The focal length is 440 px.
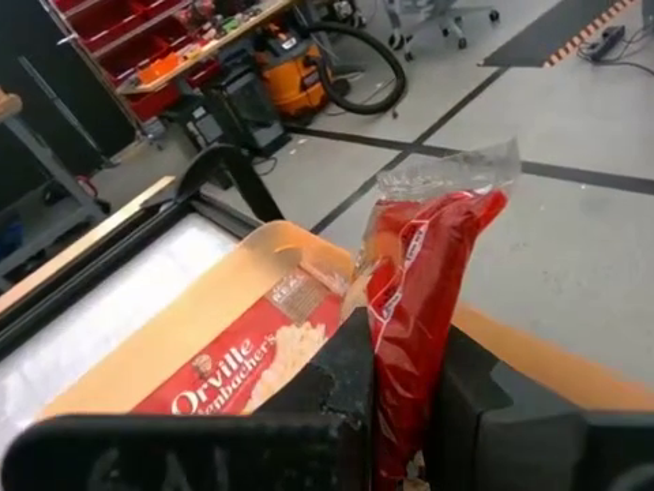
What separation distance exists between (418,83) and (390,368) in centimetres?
287.6

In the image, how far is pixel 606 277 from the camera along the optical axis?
46.52 inches

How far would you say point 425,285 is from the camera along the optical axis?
0.078 m

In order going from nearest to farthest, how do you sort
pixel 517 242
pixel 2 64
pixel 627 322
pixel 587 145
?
pixel 627 322, pixel 517 242, pixel 587 145, pixel 2 64

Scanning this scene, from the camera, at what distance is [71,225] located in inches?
99.10

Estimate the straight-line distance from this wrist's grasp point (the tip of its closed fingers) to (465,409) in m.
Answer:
0.048

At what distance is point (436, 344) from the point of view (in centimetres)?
7.6

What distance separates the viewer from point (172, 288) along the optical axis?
411 millimetres

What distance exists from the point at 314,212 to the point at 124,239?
1.604 meters

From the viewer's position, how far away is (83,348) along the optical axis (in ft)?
1.303

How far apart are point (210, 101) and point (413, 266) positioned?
2850 millimetres

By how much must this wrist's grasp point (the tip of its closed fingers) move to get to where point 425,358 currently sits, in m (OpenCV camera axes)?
(0.003, 0.000, -0.033)

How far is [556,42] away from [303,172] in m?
1.542

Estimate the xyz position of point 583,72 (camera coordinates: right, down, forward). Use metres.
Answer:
(1.198, -0.804, 1.999)

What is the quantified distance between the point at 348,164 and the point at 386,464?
7.473 feet

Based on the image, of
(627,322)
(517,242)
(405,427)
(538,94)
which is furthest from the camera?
(538,94)

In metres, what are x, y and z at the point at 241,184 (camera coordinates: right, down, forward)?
(-0.101, -0.072, 0.528)

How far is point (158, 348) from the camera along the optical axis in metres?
0.255

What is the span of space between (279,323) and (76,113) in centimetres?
435.6

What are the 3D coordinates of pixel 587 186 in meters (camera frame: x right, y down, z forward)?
(0.894, -0.203, 1.468)

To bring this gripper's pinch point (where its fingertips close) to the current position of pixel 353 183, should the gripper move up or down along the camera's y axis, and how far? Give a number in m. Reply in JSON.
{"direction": "up", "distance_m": 0.320}

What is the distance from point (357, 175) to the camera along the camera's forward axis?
2178 millimetres

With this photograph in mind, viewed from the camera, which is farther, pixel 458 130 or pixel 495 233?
pixel 458 130

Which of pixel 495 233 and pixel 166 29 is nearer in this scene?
pixel 495 233

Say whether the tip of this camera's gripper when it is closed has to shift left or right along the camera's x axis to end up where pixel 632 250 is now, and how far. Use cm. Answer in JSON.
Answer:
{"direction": "right", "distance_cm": 85.6}

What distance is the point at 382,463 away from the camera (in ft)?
0.255

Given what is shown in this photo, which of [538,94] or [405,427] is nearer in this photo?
[405,427]
